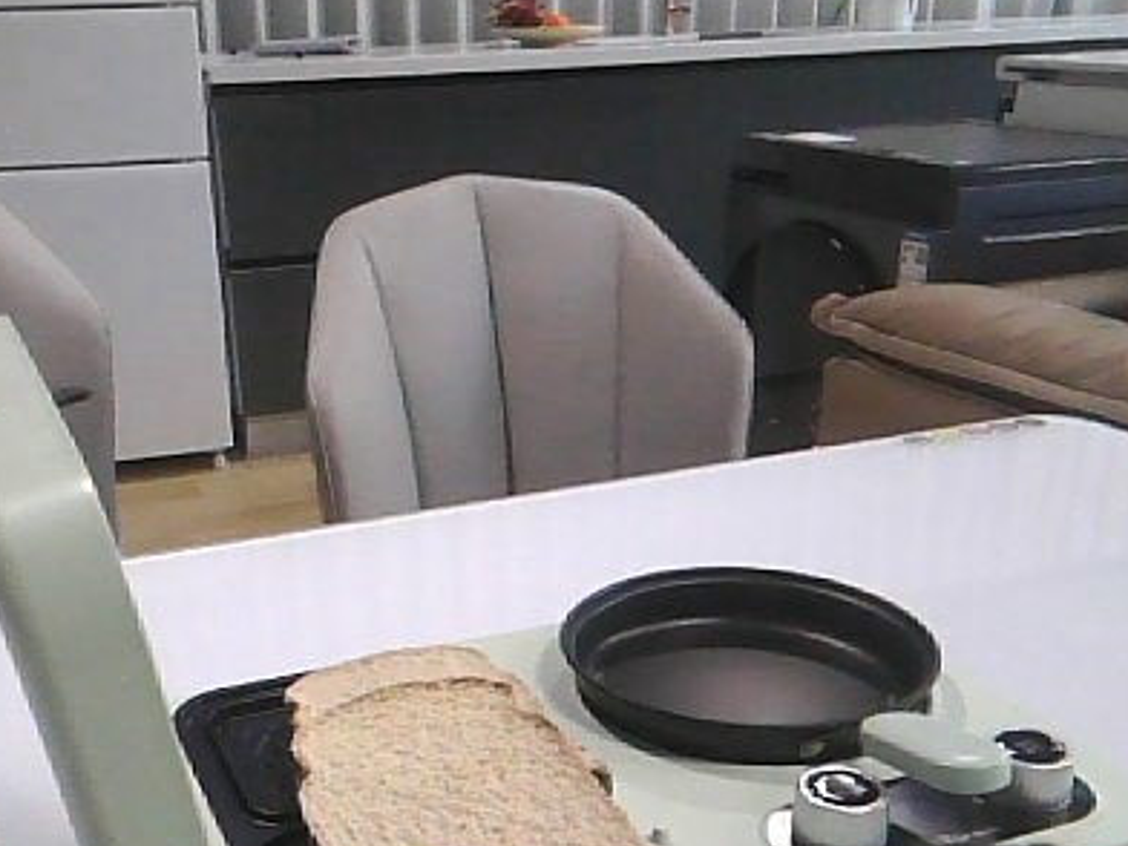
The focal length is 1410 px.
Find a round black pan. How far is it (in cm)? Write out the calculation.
Pixel: (740, 666)
Edges: (571, 664), (939, 664)
Size in pixels = 939 − 571 = 368 px
Actual size ≈ 15.8 cm
Distance = focal length × actual size ÷ size in pixels = 1410 × 15.8 ÷ 368 = 60.5 cm
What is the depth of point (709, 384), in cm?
146.3
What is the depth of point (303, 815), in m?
0.494
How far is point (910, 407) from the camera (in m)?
1.881
